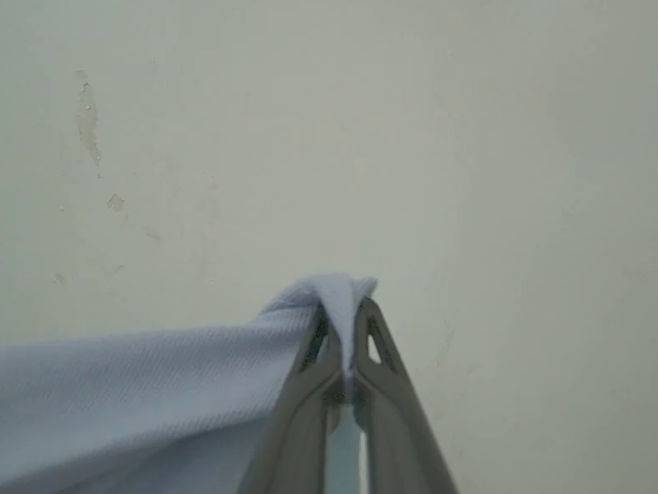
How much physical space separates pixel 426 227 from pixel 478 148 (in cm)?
8.4

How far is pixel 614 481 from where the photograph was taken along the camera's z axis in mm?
363

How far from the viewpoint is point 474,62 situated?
1.190 feet

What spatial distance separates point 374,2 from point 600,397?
1.367ft

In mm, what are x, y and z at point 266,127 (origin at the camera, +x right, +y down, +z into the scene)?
(-58, -112, 397)

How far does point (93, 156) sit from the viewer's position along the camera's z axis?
1.359 feet

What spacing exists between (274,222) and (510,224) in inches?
8.62

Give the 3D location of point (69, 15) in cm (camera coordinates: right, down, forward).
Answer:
(-24.7, -22.0, 40.3)

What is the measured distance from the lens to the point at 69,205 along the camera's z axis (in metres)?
0.420

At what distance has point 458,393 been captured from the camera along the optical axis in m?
0.376

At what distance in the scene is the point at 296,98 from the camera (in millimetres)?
392

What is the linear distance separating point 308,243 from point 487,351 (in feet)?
0.637

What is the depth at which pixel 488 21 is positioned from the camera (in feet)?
1.180

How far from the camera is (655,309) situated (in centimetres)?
35.1

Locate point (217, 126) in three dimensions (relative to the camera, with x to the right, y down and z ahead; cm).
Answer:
(-10.5, -11.4, 40.1)

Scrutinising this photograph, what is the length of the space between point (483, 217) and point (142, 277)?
0.330 meters

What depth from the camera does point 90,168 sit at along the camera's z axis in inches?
16.35

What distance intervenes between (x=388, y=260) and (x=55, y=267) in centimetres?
32.9
